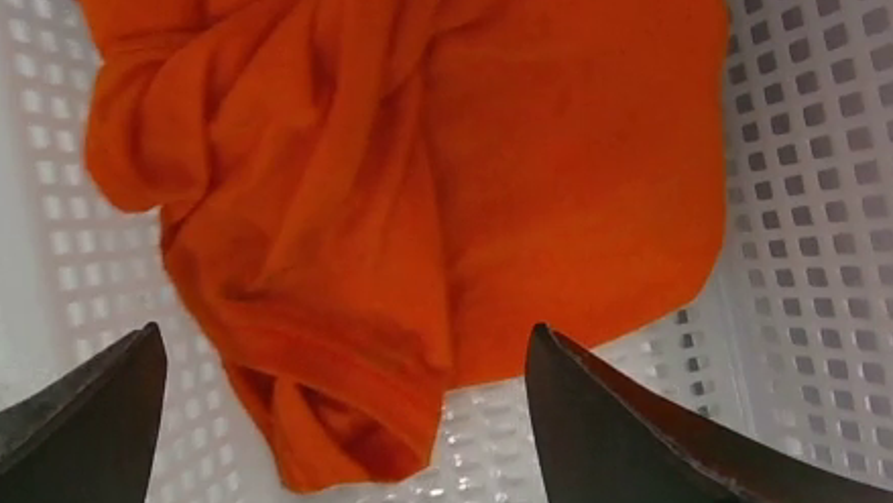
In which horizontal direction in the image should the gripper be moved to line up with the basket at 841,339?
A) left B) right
B)
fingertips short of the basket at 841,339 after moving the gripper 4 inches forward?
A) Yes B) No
B)
